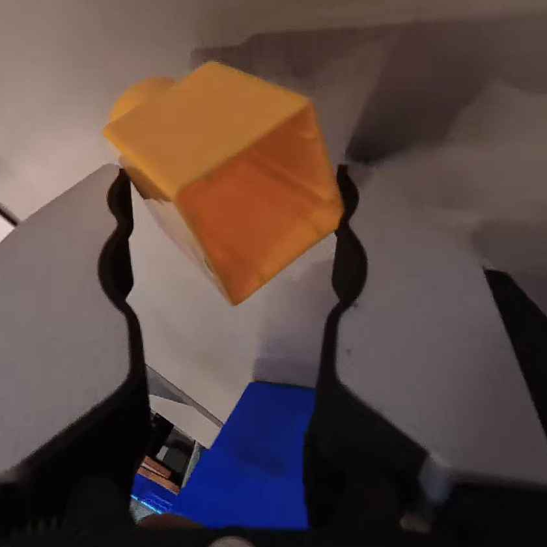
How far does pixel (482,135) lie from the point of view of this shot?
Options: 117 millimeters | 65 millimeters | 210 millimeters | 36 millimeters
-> 117 millimeters
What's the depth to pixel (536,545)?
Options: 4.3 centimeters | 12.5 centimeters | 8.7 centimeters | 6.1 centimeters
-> 6.1 centimeters
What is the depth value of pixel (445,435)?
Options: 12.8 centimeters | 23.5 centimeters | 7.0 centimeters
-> 7.0 centimeters
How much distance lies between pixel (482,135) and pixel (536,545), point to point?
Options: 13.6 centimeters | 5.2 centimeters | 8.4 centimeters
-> 8.4 centimeters
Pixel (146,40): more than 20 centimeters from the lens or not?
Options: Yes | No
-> No
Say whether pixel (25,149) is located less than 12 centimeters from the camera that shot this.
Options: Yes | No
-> No
